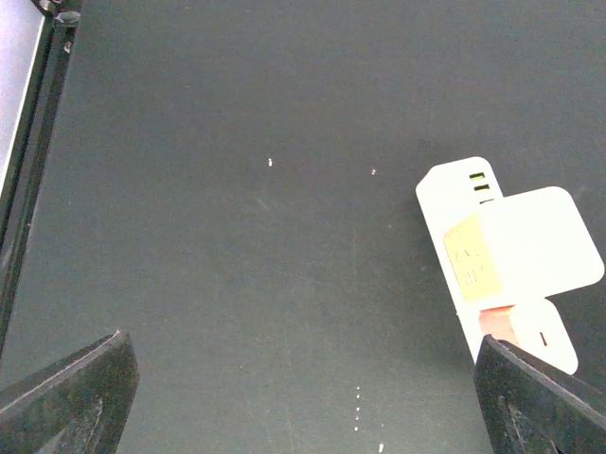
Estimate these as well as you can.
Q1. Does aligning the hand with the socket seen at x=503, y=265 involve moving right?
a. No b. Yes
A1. b

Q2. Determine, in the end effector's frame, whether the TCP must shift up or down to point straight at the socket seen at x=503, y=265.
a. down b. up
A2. a

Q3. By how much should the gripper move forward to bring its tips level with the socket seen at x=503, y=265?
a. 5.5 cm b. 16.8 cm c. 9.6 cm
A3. c

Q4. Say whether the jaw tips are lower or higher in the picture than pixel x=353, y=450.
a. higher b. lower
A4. a

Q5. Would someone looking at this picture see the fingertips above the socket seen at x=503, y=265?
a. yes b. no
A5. b

